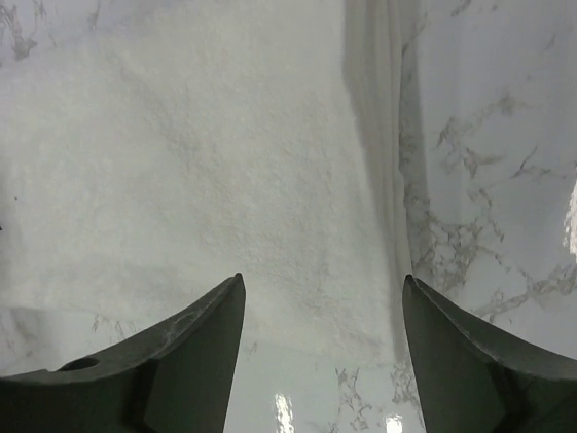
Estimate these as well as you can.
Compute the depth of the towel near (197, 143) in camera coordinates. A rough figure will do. Approximately 23 centimeters.
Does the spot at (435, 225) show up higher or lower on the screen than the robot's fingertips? Higher.
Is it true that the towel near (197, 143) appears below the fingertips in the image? No.
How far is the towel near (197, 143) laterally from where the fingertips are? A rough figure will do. 7 centimeters to the left.
